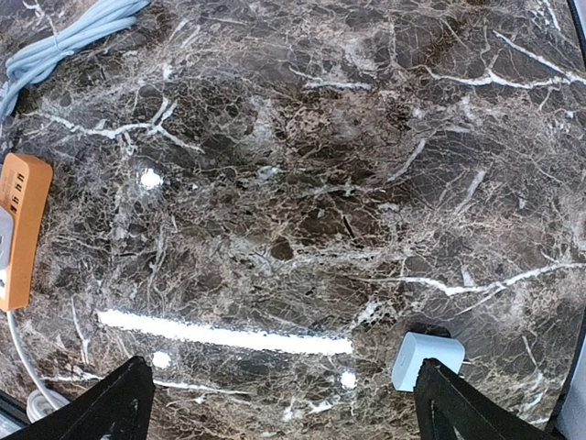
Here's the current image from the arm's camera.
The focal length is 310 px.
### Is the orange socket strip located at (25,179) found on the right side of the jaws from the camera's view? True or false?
False.

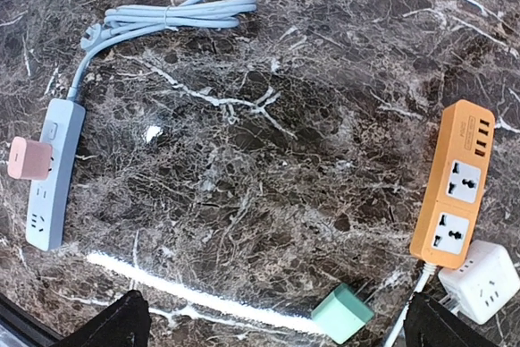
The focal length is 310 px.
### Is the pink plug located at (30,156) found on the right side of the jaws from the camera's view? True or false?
False.

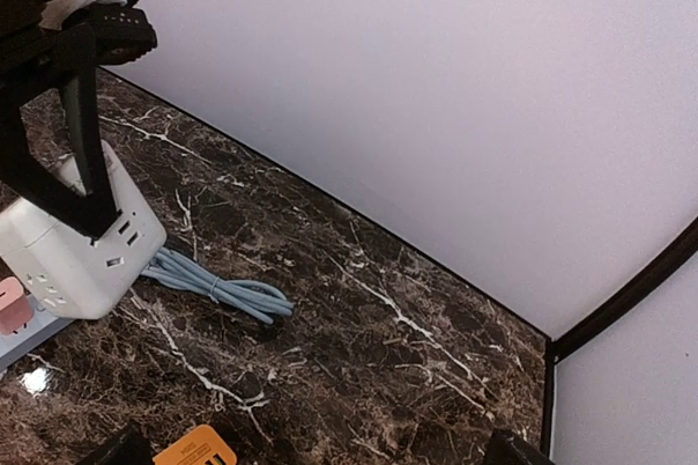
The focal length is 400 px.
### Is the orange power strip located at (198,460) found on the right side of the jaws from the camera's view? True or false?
False.

